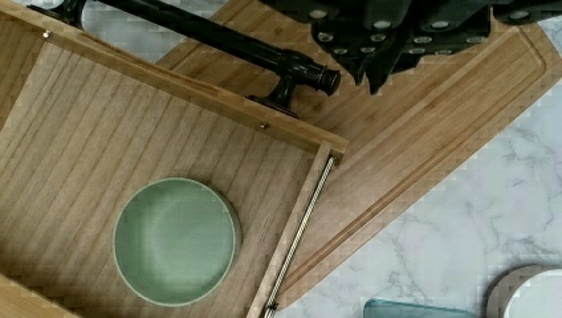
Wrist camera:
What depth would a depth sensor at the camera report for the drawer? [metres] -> 0.442 m
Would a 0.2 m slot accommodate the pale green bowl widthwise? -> Yes
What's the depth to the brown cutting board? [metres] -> 0.426 m
